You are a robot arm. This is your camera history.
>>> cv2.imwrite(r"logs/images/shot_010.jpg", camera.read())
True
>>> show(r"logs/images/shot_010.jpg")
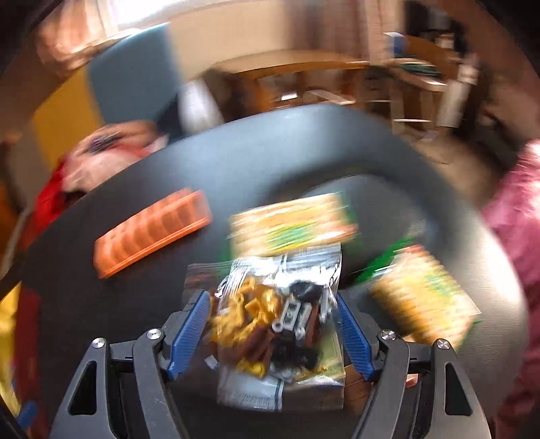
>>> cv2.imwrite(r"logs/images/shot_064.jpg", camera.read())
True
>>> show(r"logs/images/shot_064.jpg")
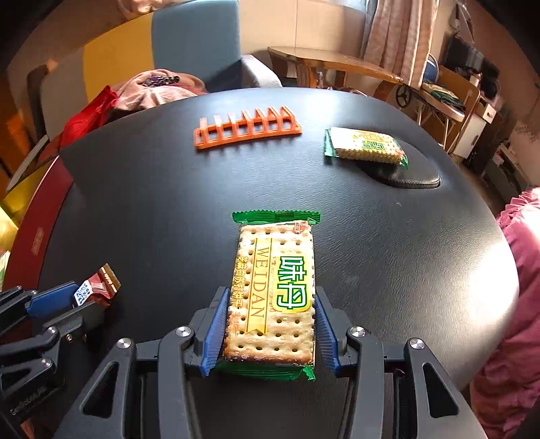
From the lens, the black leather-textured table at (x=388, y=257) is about 153 mm away.
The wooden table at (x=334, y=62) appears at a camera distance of 538 mm.
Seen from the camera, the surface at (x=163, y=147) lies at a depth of 236 mm.
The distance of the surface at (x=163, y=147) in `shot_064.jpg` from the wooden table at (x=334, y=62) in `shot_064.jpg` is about 713 mm.
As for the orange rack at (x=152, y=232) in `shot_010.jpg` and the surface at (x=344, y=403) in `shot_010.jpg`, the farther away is the orange rack at (x=152, y=232) in `shot_010.jpg`.
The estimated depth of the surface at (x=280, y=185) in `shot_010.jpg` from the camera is 227 mm.
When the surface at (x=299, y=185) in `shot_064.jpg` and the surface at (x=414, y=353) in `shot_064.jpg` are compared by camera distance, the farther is the surface at (x=299, y=185) in `shot_064.jpg`.
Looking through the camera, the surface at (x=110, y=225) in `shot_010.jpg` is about 232 mm away.
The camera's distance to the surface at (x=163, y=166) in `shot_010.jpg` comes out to 281 mm.
